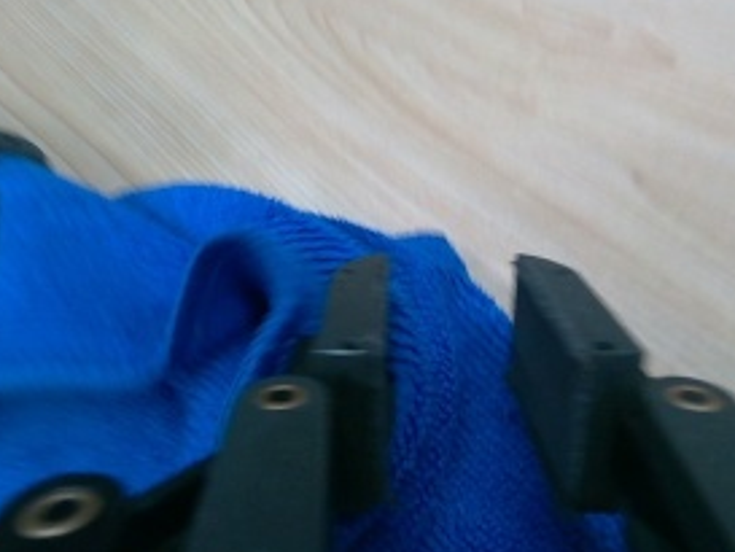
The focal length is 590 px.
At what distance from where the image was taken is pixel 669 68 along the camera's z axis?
18.8 centimetres

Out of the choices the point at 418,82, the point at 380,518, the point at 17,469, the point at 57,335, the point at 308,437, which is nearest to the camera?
the point at 308,437

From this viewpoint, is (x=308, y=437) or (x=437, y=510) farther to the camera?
(x=437, y=510)

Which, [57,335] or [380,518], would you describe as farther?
[57,335]

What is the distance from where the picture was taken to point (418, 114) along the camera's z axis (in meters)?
0.197

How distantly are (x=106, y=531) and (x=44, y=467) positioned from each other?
0.068 metres

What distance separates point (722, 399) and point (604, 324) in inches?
0.67

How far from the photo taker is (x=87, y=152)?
0.218m

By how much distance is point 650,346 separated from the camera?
0.459ft

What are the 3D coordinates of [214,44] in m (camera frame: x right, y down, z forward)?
(-0.062, -0.095, 0.240)

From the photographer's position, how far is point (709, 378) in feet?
0.436

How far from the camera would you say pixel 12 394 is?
120 millimetres

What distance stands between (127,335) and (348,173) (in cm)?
8.4

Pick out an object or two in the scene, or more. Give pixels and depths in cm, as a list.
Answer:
- cloth (168, 335): 12.8 cm

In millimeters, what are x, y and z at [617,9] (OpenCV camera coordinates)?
(92, -98, 208)

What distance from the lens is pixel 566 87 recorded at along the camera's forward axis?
0.629 ft

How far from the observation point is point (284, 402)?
7.3cm

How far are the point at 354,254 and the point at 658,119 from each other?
117 mm
